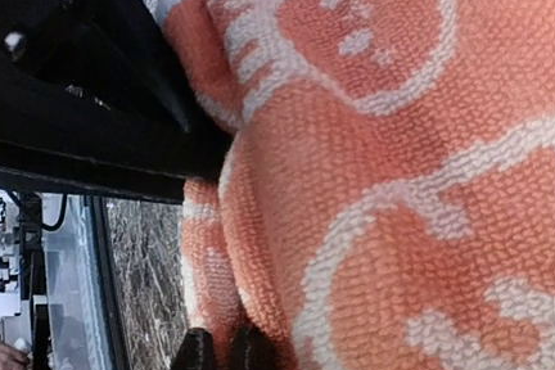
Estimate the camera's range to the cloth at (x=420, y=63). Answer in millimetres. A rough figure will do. approximately 64 millimeters
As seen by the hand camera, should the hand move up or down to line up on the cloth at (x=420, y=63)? up
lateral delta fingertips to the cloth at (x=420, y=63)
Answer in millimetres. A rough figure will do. 31 millimeters right
